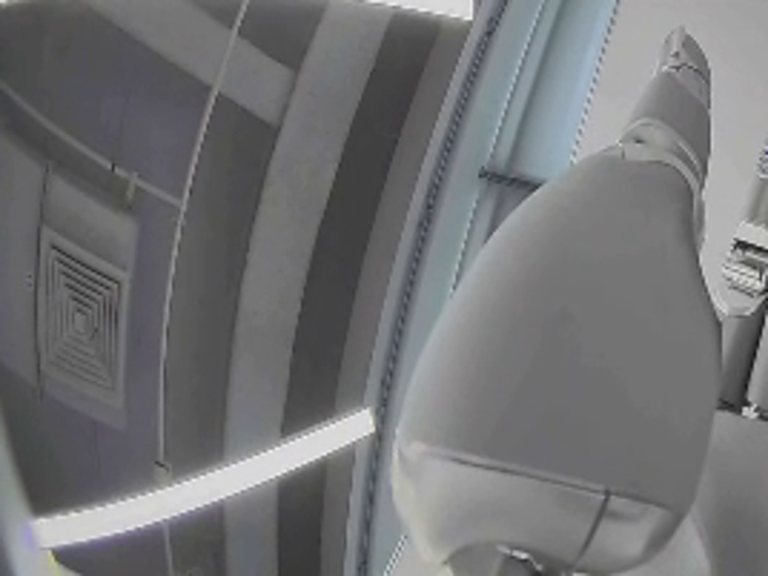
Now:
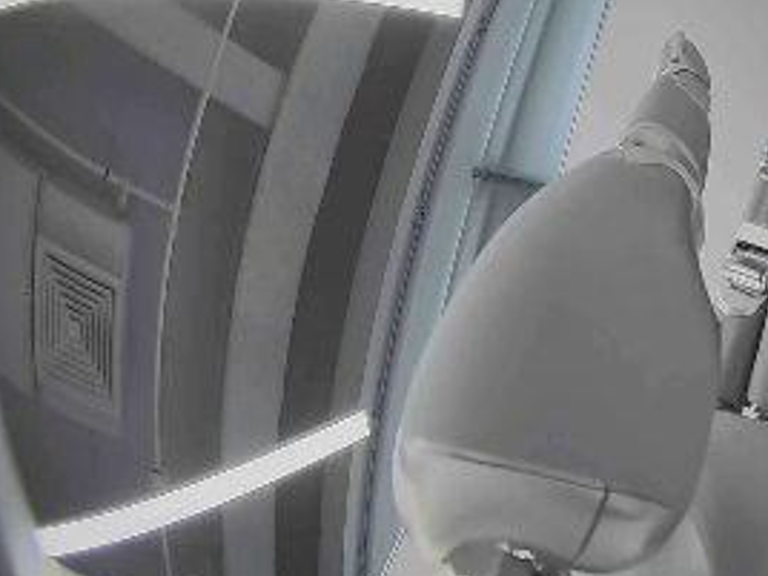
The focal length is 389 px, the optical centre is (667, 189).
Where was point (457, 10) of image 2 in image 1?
[466, 12]
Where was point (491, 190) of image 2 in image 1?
[498, 192]
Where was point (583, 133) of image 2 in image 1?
[591, 137]
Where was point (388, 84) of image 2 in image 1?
[396, 84]
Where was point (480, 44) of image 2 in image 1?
[488, 45]
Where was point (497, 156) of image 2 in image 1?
[504, 157]
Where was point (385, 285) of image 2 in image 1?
[391, 283]
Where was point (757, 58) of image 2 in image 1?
[765, 66]
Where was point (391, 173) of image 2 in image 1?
[398, 172]
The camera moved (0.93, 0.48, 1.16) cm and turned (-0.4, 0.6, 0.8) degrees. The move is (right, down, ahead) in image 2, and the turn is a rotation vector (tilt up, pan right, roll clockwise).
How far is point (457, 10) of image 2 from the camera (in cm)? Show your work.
In image 1: (466, 12)
Lens distortion: too large to triangulate
Estimated depth ≈ 145.0 cm
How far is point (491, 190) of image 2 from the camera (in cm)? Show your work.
In image 1: (498, 192)
Lens distortion: too large to triangulate
Estimated depth ≈ 194.4 cm
